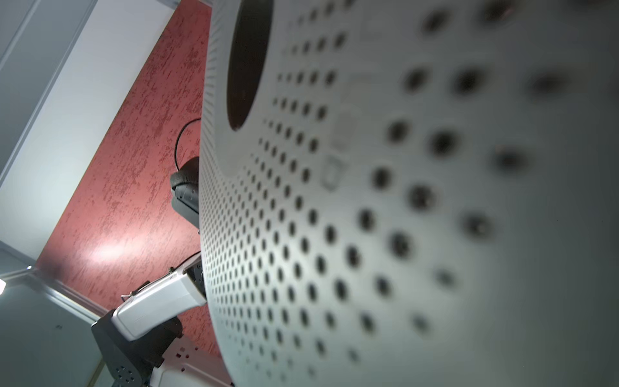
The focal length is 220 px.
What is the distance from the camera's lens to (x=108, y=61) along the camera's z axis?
74.1 cm

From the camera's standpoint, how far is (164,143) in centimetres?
72.1

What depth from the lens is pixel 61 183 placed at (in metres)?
0.722

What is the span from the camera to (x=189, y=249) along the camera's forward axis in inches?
27.74

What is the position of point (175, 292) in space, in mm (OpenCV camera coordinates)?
(-169, 127, 282)

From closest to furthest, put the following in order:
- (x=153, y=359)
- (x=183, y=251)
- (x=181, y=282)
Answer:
(x=181, y=282)
(x=153, y=359)
(x=183, y=251)

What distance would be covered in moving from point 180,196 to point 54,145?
0.850 meters

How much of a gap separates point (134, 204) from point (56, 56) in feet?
1.820

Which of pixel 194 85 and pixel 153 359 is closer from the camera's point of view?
pixel 153 359

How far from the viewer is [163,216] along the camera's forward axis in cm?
70.9

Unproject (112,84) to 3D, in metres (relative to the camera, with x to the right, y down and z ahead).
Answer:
(-0.657, -0.326, 0.737)

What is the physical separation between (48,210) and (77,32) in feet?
1.883

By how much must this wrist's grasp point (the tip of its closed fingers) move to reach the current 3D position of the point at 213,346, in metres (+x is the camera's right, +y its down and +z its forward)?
(-0.286, 0.414, 0.587)

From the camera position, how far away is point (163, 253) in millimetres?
704

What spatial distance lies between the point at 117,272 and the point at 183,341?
1.626ft

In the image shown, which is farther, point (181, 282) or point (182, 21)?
point (182, 21)

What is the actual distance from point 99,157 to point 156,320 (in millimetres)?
682

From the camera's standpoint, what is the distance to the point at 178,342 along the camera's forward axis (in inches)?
15.08

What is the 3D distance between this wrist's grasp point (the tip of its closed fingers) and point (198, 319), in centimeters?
76.2

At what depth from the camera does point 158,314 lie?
303mm

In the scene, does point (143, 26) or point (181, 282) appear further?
point (143, 26)

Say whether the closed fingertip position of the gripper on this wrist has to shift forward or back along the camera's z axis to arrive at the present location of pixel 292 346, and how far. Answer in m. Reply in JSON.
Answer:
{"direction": "back", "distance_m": 0.040}

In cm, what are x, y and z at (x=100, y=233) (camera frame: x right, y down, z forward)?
(-66.8, 13.8, 70.6)

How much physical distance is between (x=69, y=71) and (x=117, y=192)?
0.430 metres

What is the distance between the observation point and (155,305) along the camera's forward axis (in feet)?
0.985

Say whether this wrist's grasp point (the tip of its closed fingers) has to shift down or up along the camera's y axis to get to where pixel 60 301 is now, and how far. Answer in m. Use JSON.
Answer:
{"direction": "down", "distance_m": 0.275}

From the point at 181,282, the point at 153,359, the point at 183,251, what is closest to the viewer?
the point at 181,282
